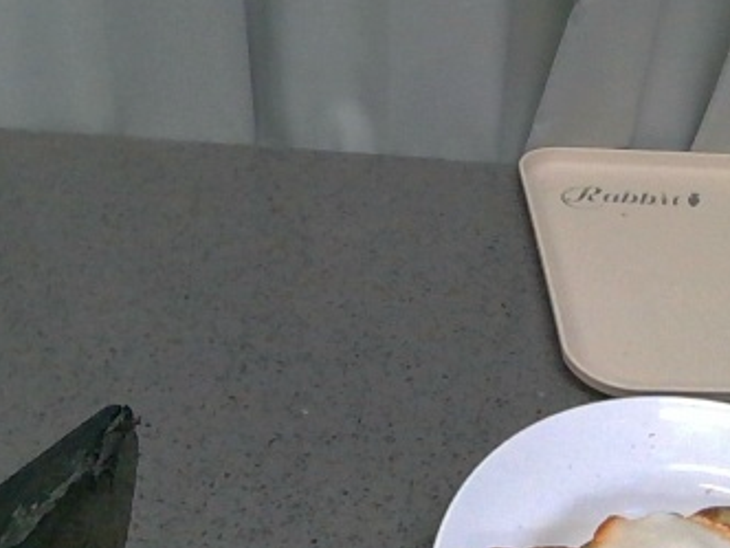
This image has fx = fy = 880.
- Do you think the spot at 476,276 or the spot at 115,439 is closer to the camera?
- the spot at 115,439
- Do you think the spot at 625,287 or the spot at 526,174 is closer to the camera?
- the spot at 625,287
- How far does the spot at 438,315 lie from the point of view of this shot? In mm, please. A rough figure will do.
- 499 millimetres
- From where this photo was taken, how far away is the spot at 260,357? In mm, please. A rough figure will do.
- 466 millimetres
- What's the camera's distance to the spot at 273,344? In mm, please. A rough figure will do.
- 475 millimetres
